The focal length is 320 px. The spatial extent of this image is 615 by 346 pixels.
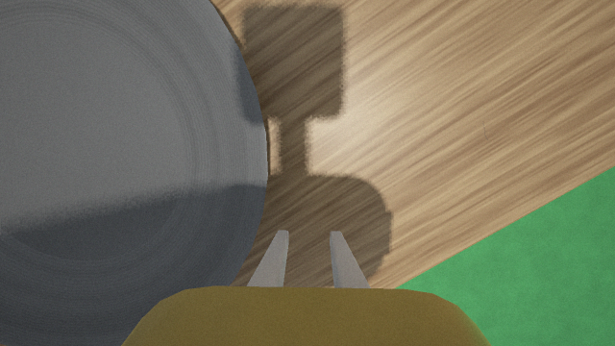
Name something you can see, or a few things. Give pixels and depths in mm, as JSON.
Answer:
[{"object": "plate", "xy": [120, 163], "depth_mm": 174}]

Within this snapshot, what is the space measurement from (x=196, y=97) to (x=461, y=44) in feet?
0.435

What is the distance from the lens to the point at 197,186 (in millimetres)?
172

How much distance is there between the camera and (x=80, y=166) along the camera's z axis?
175 millimetres

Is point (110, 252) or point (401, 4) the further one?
point (110, 252)

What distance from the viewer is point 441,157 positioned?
17.1 centimetres

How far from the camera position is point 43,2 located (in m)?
0.154

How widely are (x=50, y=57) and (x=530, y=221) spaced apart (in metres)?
1.215

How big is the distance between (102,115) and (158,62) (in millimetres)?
42

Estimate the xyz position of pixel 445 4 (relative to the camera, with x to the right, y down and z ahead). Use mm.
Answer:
(66, -81, 155)

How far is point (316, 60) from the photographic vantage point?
0.163 meters

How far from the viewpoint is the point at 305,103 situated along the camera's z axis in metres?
0.168

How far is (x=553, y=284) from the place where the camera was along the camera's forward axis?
3.495 ft

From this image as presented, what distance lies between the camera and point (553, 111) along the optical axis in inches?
6.48

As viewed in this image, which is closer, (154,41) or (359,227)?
(154,41)

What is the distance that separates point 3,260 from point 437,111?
0.832 ft

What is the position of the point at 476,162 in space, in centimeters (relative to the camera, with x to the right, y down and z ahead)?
(8.9, -0.5, 17.1)
